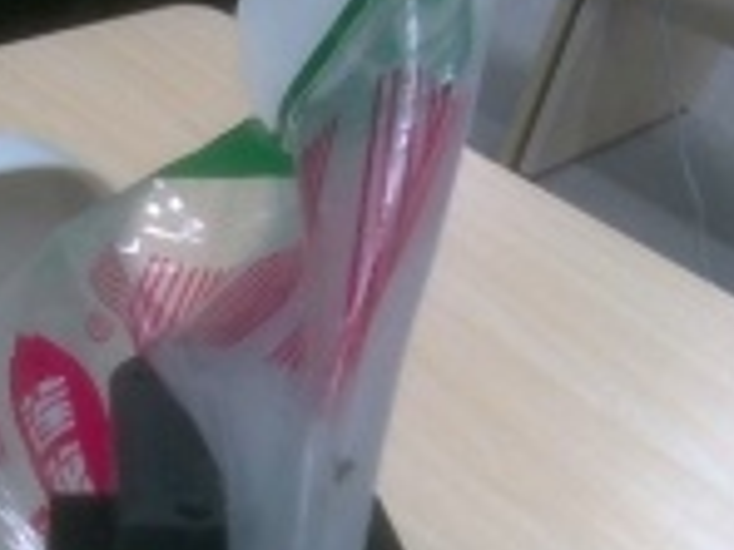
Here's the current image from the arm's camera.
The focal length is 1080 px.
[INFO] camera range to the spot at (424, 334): 43.7 cm
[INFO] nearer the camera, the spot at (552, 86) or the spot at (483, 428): The spot at (483, 428)
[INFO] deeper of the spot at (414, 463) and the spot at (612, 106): The spot at (612, 106)
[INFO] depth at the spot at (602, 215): 197.2 cm
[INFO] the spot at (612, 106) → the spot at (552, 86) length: 22.6 cm
